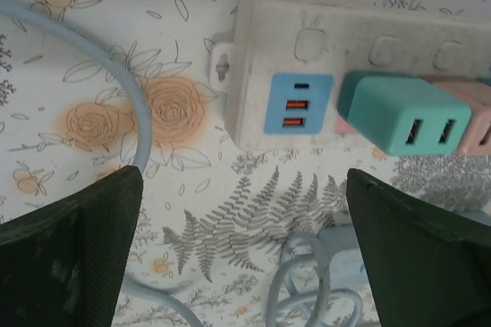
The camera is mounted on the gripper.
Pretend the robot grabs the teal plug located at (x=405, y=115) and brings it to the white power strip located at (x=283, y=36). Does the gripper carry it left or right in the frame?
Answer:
left
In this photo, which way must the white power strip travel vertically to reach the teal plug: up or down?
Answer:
down
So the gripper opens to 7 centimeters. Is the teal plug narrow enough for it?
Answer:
yes
